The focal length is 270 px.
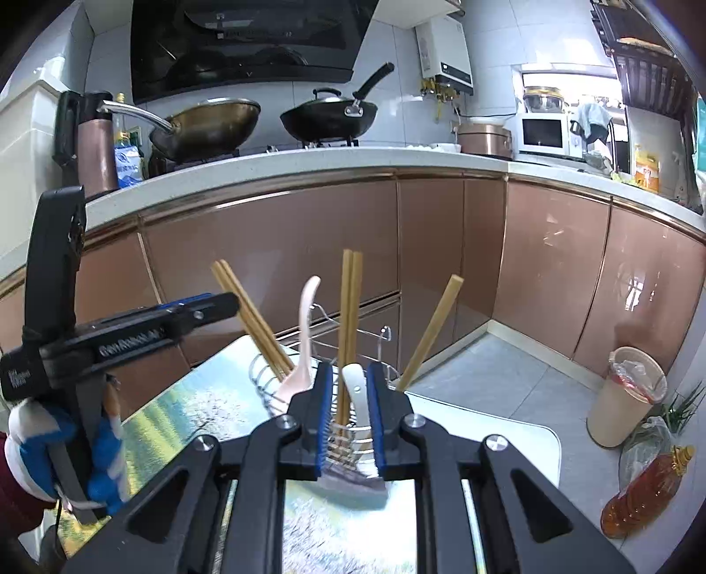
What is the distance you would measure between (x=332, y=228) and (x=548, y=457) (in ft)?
1.87

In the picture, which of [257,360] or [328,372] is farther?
[257,360]

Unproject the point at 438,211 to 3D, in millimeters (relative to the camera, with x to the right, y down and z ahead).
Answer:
(258, -247, 727)

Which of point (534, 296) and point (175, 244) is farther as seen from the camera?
point (534, 296)

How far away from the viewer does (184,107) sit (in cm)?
67.6

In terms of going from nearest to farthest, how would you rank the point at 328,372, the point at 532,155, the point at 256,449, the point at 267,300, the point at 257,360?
the point at 256,449
the point at 328,372
the point at 257,360
the point at 267,300
the point at 532,155

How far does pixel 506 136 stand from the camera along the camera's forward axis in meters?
1.07

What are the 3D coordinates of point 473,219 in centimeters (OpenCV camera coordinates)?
(42.2, -26.5, 83.0)

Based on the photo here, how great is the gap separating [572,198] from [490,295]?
1.831 feet

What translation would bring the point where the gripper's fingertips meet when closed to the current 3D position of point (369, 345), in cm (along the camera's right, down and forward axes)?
(5.3, 9.7, 62.2)

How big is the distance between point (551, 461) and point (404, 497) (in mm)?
195

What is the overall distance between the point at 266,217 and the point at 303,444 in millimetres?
481

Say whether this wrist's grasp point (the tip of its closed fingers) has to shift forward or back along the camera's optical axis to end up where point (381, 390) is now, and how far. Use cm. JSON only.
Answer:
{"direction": "back", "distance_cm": 2.9}

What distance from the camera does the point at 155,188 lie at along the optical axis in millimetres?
345

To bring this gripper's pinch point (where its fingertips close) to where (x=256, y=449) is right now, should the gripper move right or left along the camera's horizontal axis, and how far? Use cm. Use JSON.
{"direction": "left", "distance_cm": 2.8}

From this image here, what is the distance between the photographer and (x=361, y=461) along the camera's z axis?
22.6 centimetres

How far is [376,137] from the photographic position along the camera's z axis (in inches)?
44.99

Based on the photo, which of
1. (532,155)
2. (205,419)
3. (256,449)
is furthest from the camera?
(532,155)

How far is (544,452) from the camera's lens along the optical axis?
0.777ft

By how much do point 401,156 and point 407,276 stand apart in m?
0.33

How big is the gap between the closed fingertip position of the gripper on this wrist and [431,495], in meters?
0.08

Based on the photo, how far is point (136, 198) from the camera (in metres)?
0.33

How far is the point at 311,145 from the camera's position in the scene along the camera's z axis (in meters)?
0.78

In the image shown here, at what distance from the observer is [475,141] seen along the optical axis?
1.15 metres

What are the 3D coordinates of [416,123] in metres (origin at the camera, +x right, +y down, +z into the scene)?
(0.362, -0.943, 1.220)

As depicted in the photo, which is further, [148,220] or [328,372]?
[148,220]

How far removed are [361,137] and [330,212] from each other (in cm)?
79.1
